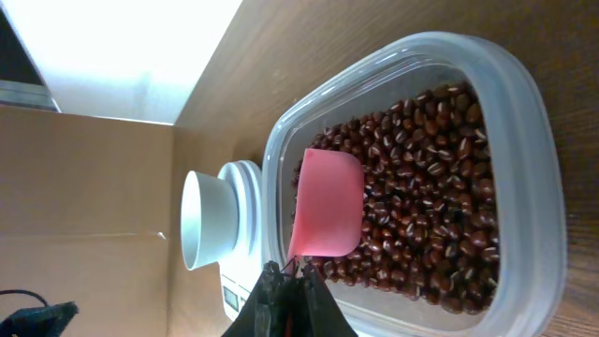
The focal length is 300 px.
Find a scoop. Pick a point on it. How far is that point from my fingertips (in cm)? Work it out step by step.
Where the fingertips would meet: at (296, 279), depth: about 9.5 cm
Scoop: at (325, 237), depth: about 10.4 cm
Forward = object depth - fingertip depth = 10.4 - 9.5 = 0.9 cm
Right of the fingertips: about 1.0 cm
Down from the fingertips: about -1.1 cm
Total distance = sqrt(forward^2 + right^2 + down^2) = sqrt(0.9^2 + 1.0^2 + (-1.1)^2) = 1.7 cm
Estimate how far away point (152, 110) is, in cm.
103.2
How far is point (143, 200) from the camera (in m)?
1.086
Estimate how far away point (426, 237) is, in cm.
13.6
